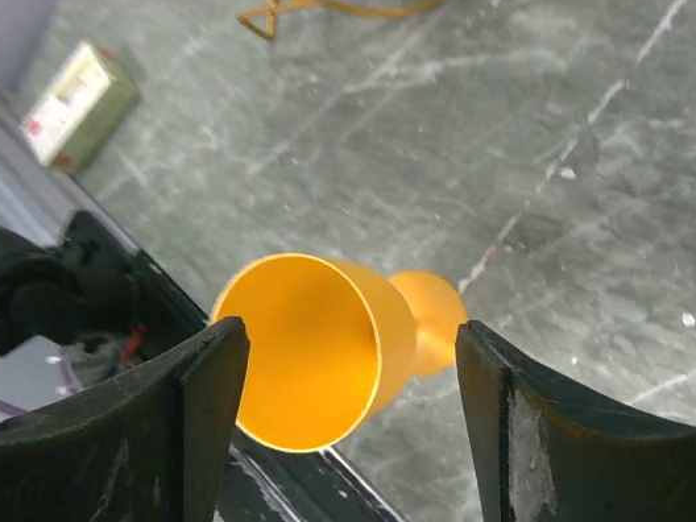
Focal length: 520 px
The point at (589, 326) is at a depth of 31 cm.
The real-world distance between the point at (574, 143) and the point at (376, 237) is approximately 15 cm.
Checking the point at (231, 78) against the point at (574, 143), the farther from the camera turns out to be the point at (231, 78).
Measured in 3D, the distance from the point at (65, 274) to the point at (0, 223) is 24 cm.
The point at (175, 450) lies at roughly 10 cm from the camera.
